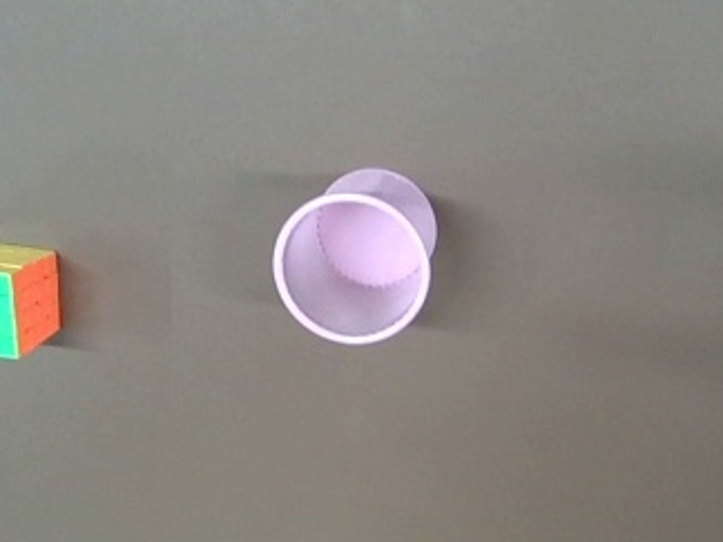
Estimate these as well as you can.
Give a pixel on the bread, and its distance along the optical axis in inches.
Not visible

Of the pale pink cup and the surface at 72,413, is the latter farther from the camera?
Yes

